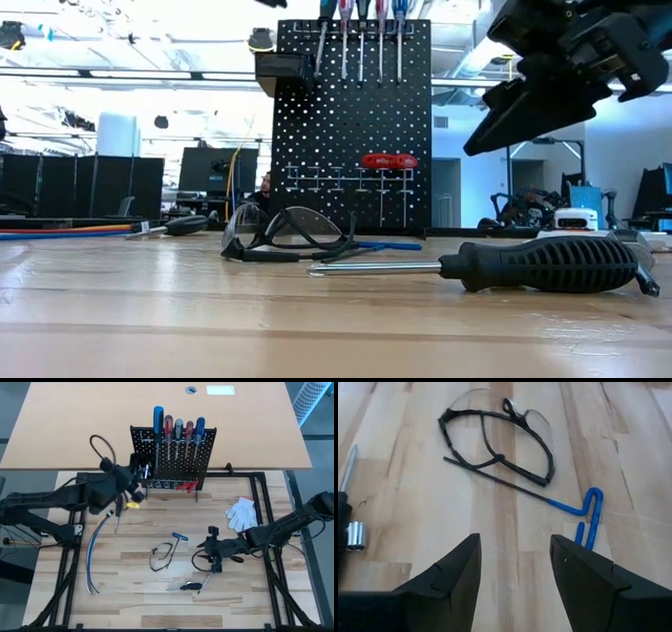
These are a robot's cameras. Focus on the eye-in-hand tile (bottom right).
Prompt: In the real world, how long is the silver socket near (356, 534)?
Response: Roughly 2.4 cm

Prompt: Which lies at a shorter distance from the camera: the blue-handled hex key near (586, 512) or the silver socket near (356, 534)?
Response: The silver socket

